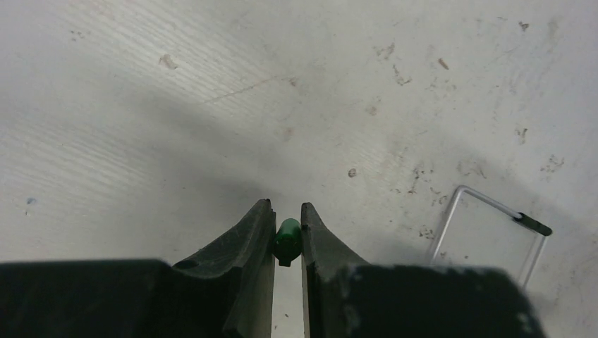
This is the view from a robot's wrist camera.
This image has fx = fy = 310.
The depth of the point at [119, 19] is 15.0 cm.
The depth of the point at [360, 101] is 21.5 cm.
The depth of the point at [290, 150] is 20.2 cm.
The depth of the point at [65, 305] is 3.2 cm.
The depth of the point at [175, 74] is 16.5 cm.
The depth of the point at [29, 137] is 14.6 cm.
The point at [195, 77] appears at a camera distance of 17.0 cm.
